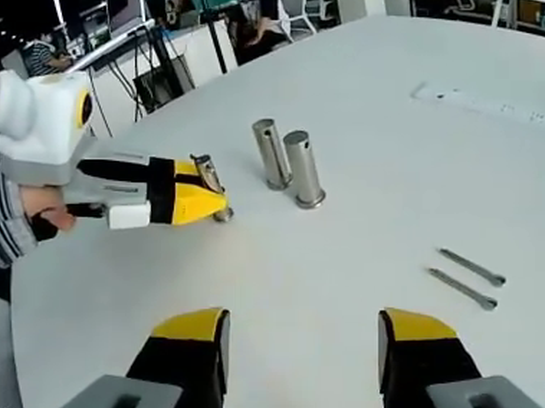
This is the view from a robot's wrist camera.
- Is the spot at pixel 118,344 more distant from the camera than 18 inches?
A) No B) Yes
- A
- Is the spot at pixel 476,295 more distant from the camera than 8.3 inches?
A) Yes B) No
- B
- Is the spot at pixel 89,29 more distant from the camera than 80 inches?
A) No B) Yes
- B
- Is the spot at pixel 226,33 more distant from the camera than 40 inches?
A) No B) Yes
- B
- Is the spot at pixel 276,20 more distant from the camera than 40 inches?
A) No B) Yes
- B
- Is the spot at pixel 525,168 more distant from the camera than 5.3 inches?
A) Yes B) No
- A
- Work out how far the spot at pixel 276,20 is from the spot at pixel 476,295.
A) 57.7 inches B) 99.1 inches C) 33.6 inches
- B
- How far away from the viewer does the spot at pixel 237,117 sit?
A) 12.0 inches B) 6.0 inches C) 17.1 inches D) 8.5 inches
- C
